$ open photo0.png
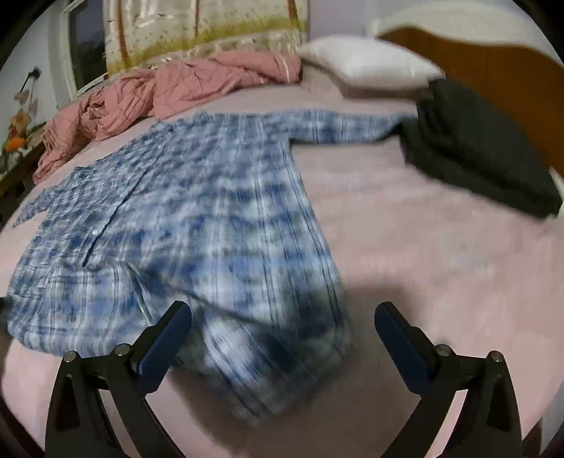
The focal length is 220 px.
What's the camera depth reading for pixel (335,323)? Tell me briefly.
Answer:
Estimated at 12.3 centimeters.
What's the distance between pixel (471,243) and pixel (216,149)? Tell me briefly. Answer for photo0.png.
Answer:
Just about 40.5 centimeters.
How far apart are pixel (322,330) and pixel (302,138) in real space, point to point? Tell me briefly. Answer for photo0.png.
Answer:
Around 32.0 centimeters.
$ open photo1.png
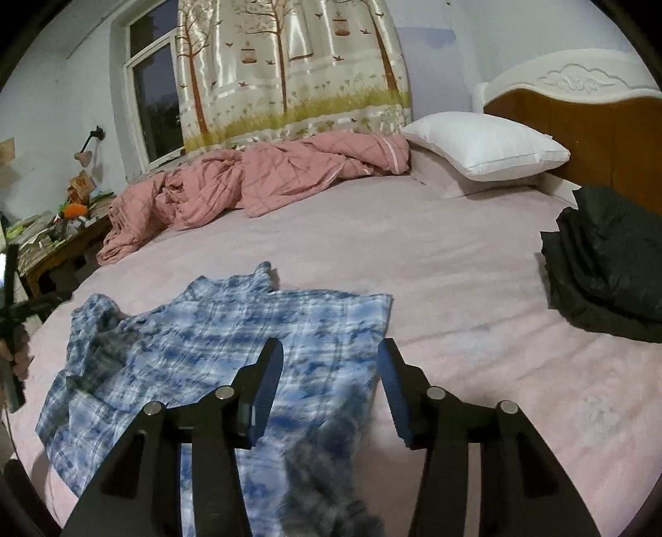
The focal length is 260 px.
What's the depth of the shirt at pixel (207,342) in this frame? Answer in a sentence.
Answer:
It's about 32.2 centimeters away.
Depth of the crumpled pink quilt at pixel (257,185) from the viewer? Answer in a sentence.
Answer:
Its depth is about 96.9 centimeters.
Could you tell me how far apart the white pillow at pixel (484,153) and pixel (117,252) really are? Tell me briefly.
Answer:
Just about 145.8 centimeters.
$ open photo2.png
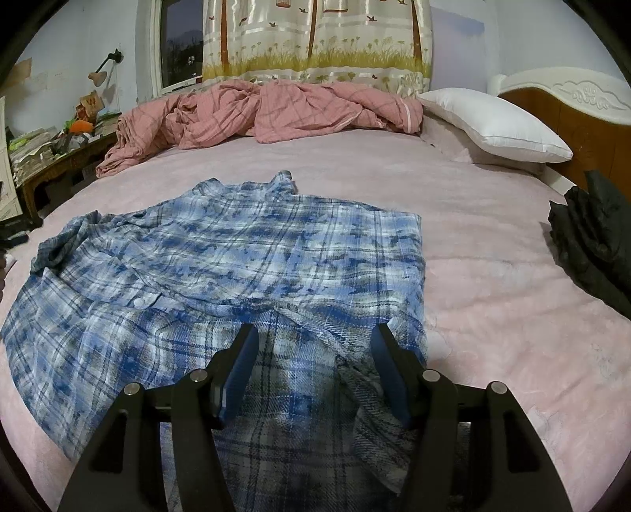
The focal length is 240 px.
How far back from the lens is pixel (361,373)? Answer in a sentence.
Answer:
The camera is 11.6 centimeters from pixel (361,373).
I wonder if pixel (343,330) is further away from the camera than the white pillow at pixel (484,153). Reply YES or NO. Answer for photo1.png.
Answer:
NO
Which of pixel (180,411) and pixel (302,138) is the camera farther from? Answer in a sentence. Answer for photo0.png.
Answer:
Pixel (302,138) sits farther back.
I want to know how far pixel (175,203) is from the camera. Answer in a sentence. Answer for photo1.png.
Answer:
It's 102.6 centimeters away.
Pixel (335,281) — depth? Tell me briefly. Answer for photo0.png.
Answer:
Roughly 14.9 centimeters.
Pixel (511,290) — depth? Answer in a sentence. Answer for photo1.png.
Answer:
Pixel (511,290) sits about 28.6 centimeters away.
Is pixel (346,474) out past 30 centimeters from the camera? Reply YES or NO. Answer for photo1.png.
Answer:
NO
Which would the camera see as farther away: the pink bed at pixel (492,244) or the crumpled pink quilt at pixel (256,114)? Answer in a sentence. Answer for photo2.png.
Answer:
The crumpled pink quilt is the more distant one.
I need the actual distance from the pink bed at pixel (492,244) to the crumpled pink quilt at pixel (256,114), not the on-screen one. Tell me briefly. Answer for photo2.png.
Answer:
Close to 98.1 centimeters.
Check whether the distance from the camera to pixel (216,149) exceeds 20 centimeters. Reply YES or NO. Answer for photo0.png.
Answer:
YES
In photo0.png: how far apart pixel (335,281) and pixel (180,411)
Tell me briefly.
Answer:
Close to 13.3 centimeters.
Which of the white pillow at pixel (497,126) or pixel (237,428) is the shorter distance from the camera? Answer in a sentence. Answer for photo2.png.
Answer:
That's pixel (237,428).
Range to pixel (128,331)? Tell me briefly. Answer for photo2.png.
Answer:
Close to 13.9 centimeters.
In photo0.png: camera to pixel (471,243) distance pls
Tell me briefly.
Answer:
Roughly 16.3 centimeters from the viewpoint.
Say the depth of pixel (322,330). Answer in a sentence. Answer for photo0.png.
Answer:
That's 12.1 centimeters.
